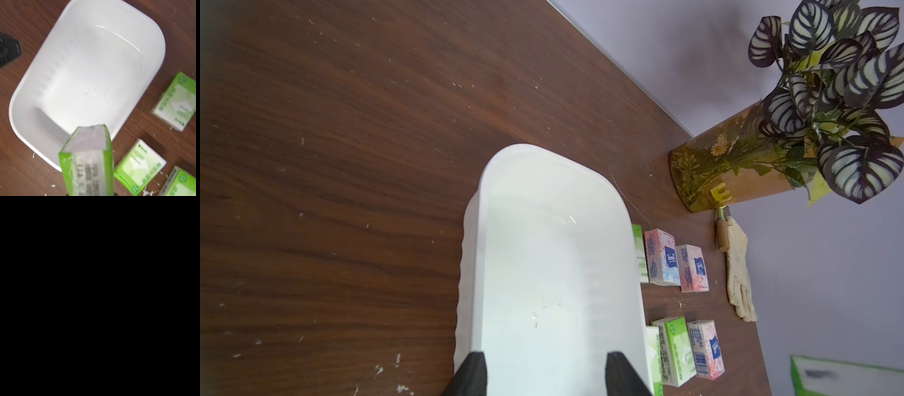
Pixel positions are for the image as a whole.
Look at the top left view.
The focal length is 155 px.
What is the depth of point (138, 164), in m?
0.251
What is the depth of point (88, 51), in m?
0.298
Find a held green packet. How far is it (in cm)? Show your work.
Location: (84, 167)
Opposite edges: (67, 190), (113, 187)
Size in pixels = sqrt((113 - 67)^2 + (190 - 187)^2) = 46 px
Real size ≈ 2.2 cm
Depth = focal length * real size / size in pixels = 155 * 2.2 / 46 = 7.4 cm
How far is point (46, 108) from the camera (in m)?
0.300
